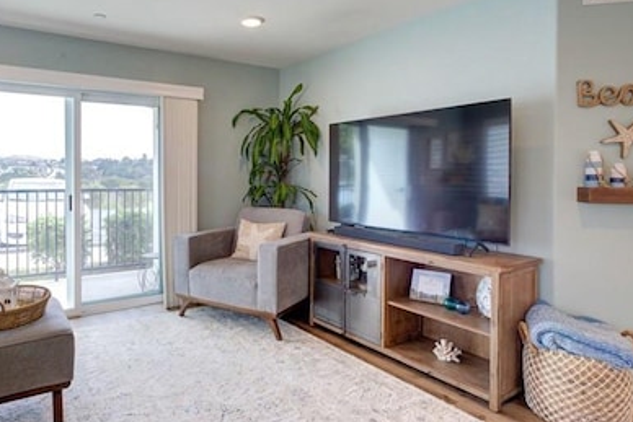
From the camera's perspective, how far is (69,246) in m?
3.20

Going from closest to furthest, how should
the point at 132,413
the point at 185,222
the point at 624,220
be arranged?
1. the point at 132,413
2. the point at 624,220
3. the point at 185,222

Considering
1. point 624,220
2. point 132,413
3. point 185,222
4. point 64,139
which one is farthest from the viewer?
point 185,222

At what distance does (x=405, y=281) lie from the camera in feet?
9.80

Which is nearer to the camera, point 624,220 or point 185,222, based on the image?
point 624,220

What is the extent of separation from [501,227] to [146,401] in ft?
7.09

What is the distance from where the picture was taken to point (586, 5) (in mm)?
2450

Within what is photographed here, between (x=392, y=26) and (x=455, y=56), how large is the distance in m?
0.62

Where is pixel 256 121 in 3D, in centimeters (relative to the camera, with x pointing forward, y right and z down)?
(426, -67, -97)

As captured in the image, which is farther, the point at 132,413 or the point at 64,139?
the point at 64,139

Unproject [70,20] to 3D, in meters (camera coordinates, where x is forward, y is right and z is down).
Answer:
(2.71, -1.84, -1.43)

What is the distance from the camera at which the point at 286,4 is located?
268 centimetres

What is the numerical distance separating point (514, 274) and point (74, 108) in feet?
11.0

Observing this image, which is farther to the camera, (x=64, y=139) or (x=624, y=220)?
(x=64, y=139)

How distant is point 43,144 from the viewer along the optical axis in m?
3.06

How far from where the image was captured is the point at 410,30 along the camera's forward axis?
3.16 m

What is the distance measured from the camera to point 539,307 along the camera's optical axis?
2563 millimetres

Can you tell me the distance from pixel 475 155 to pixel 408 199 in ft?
1.71

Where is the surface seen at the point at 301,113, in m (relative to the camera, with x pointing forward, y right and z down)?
(4.00, -0.19, -0.98)

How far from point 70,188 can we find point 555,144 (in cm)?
346

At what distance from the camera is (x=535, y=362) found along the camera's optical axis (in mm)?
2325

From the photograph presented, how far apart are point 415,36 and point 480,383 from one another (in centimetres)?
234

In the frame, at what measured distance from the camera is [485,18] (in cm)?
276
